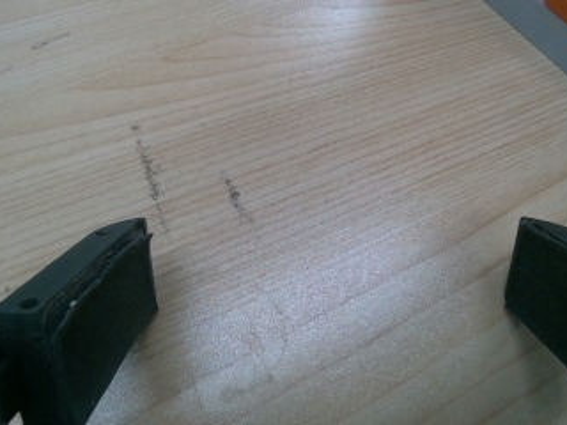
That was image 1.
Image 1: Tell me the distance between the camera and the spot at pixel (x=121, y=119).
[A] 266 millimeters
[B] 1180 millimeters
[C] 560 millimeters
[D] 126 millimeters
[D] 126 millimeters
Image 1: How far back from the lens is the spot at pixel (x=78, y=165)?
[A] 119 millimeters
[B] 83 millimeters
[A] 119 millimeters
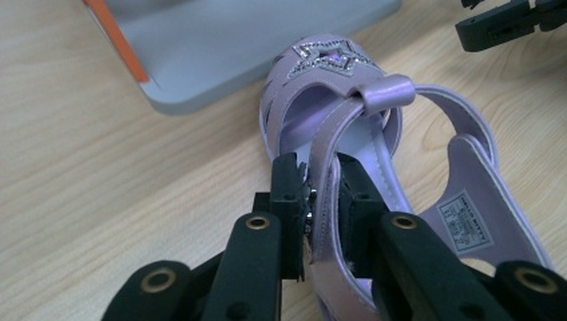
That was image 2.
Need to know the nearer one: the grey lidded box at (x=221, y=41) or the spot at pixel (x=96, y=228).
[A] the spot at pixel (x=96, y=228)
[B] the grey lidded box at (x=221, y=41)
[A] the spot at pixel (x=96, y=228)
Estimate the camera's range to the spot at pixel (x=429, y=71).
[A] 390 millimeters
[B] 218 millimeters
[B] 218 millimeters
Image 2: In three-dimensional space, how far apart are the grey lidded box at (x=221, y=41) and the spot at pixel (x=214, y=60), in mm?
23 millimeters
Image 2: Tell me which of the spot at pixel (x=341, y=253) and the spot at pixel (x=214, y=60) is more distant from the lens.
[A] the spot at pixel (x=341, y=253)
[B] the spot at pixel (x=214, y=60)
[B] the spot at pixel (x=214, y=60)
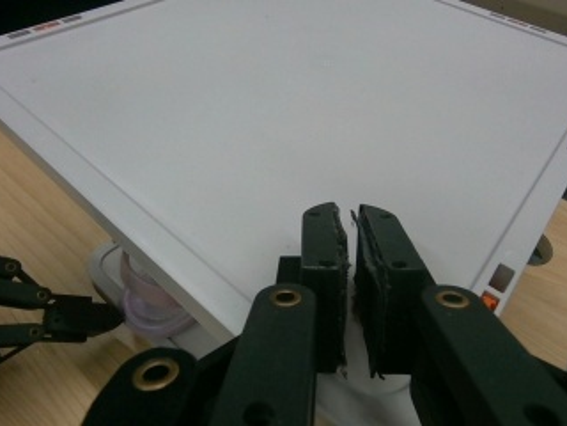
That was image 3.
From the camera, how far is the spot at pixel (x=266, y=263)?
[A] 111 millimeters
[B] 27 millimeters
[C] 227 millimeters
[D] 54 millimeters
[A] 111 millimeters
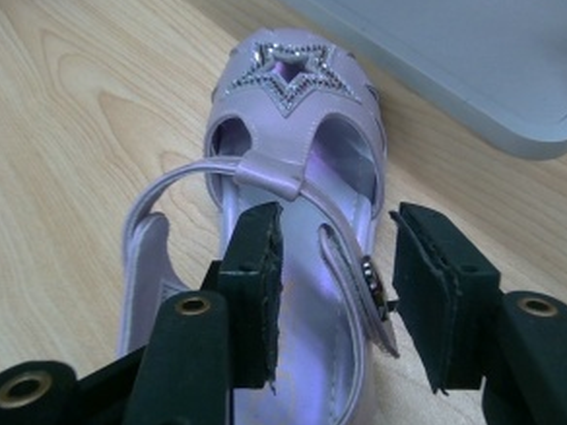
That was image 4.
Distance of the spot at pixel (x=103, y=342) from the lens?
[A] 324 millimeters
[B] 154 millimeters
[B] 154 millimeters
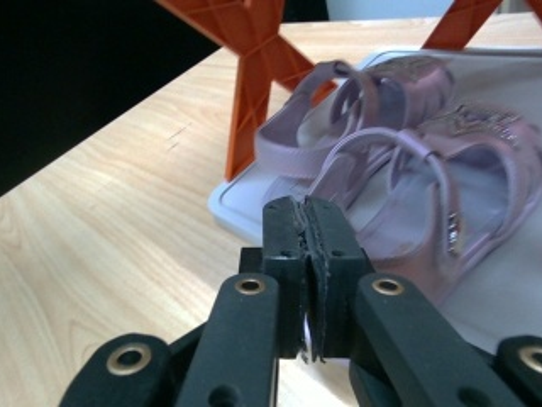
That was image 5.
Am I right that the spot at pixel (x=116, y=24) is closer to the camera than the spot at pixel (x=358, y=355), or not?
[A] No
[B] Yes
[A] No
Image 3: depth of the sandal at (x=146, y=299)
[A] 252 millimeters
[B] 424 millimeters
[A] 252 millimeters
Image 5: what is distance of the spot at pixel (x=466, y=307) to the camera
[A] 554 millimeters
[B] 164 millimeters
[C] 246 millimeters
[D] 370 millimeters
[B] 164 millimeters
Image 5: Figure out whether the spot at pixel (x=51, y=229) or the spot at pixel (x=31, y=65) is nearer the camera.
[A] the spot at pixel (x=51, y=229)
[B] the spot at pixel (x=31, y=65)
[A] the spot at pixel (x=51, y=229)
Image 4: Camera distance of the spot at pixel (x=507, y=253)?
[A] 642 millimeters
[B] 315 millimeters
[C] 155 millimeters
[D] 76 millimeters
[C] 155 millimeters
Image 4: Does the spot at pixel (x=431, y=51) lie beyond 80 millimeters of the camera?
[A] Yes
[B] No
[A] Yes
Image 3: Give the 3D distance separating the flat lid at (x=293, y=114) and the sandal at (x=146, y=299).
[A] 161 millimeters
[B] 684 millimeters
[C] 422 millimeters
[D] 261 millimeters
[A] 161 millimeters
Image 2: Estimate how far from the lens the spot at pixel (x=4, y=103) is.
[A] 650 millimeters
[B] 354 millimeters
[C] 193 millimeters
[C] 193 millimeters
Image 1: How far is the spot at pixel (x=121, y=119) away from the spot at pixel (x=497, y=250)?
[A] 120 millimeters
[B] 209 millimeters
[A] 120 millimeters
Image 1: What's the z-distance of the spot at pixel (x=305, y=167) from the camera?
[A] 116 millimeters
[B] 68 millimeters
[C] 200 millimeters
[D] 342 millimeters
[A] 116 millimeters
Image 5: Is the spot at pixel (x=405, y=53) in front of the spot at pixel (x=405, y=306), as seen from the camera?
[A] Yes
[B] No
[B] No
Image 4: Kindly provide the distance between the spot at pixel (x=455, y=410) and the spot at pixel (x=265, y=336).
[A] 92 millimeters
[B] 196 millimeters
[A] 92 millimeters
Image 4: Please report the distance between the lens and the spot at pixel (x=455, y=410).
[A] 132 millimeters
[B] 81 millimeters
[A] 132 millimeters
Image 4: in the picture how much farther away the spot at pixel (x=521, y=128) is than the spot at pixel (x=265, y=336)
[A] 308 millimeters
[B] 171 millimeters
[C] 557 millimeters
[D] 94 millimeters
[D] 94 millimeters
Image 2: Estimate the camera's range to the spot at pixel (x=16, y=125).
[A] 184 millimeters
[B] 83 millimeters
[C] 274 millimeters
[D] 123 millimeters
[A] 184 millimeters
